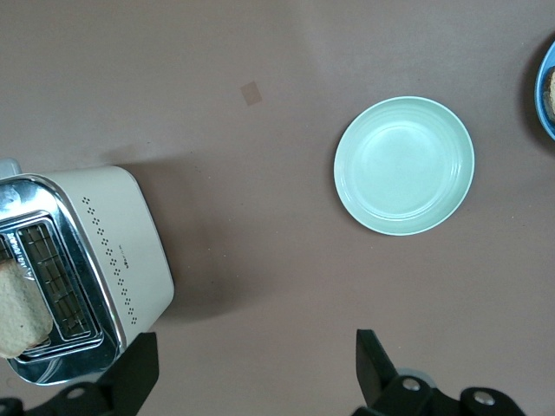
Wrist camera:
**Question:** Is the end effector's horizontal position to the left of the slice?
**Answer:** Nope.

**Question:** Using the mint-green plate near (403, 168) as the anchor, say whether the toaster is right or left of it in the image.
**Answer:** left

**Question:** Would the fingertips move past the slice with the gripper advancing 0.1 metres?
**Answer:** Nope.

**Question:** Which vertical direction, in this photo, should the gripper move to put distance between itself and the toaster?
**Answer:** down

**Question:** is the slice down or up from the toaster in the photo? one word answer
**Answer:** down

